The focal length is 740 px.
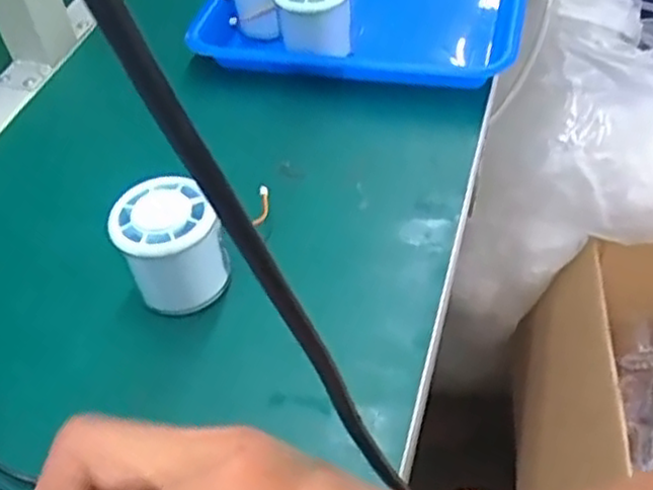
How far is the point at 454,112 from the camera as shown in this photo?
53.3cm

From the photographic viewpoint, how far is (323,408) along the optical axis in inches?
14.74

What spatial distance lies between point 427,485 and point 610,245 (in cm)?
36.2

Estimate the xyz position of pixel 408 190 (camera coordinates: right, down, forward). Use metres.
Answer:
(0.053, -0.035, 0.480)

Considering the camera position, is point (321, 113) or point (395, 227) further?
point (321, 113)

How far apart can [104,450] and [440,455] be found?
0.747 metres

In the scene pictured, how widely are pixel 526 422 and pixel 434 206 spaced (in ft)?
1.785

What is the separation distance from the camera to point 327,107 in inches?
21.19

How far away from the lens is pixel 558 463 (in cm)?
88.3

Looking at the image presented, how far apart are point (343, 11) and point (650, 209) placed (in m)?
0.402

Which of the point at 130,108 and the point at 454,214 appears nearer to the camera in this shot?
the point at 454,214

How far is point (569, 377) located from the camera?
0.881 meters

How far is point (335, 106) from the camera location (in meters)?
0.540

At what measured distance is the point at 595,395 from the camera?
861mm

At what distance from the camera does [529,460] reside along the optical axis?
0.905m

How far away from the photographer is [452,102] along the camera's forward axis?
1.773 feet

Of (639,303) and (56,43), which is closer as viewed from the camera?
(56,43)

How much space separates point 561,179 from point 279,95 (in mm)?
338

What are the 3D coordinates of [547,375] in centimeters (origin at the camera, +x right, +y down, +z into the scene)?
(26.6, 15.7, 89.7)

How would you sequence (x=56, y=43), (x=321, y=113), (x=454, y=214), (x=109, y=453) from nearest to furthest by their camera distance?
(x=109, y=453)
(x=454, y=214)
(x=321, y=113)
(x=56, y=43)

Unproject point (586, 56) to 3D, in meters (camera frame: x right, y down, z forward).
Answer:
(0.269, -0.195, 0.770)

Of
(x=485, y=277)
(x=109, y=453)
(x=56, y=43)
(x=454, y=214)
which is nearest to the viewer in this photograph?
(x=109, y=453)

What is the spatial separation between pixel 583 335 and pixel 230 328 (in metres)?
0.573
